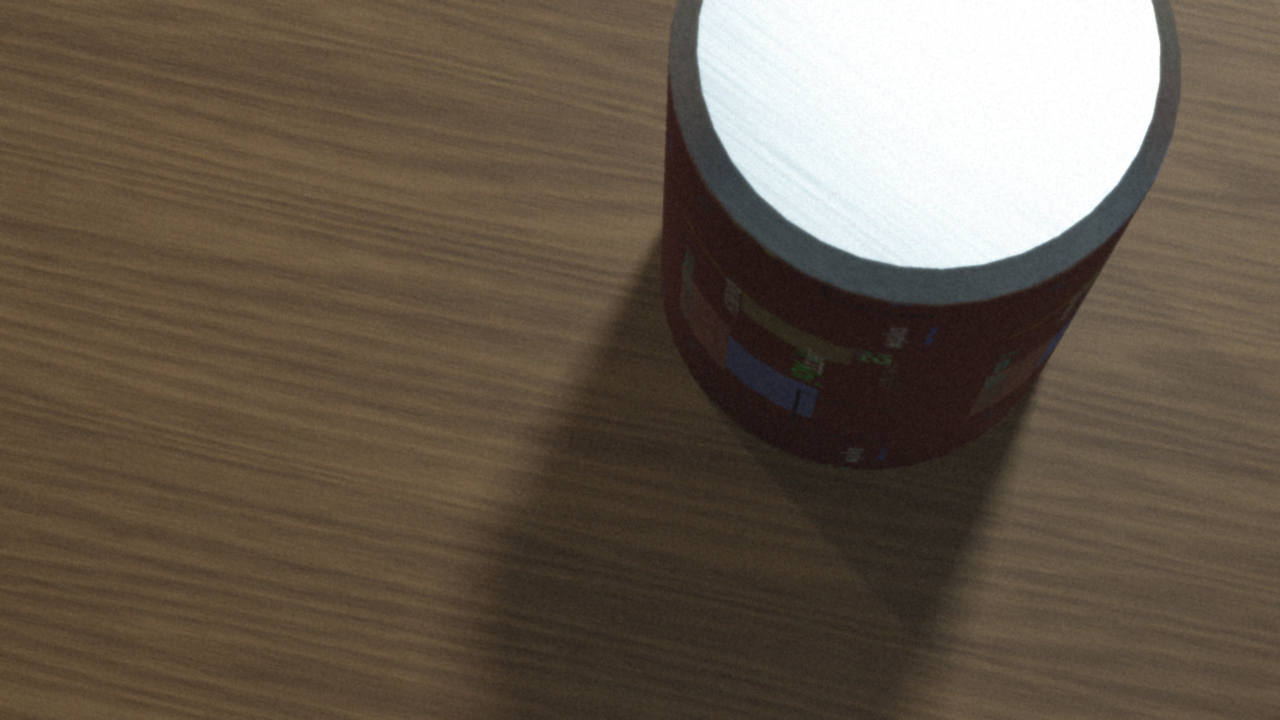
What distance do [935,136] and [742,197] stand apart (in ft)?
0.09

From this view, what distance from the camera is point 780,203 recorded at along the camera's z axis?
351mm

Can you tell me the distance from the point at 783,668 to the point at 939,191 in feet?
0.40

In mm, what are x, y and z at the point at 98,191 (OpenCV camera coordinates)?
(-101, -31, 468)

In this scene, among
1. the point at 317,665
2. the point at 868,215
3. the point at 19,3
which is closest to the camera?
the point at 868,215

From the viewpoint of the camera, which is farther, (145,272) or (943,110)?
(145,272)

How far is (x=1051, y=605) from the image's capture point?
447 mm

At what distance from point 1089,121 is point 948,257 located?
2.9 centimetres

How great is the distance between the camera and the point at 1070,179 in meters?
0.35

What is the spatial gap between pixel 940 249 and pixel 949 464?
11.1 centimetres

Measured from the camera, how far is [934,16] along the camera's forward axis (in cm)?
35.9

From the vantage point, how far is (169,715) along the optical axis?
44.1 cm

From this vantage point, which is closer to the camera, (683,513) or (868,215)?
(868,215)

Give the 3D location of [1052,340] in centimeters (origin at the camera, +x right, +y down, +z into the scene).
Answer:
(6.7, -0.3, 40.8)

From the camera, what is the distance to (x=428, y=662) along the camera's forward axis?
0.44m

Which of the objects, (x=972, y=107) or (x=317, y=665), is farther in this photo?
(x=317, y=665)

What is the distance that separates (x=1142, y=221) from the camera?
46.7 centimetres

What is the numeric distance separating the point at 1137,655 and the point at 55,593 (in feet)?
0.63

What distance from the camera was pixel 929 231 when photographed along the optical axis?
0.35 metres

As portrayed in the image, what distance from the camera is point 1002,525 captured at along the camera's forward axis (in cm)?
45.1

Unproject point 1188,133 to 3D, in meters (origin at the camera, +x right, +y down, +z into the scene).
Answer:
(0.103, -0.043, 0.472)

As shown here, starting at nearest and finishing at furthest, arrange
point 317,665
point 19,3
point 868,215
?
point 868,215 → point 317,665 → point 19,3

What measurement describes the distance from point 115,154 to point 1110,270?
187 mm
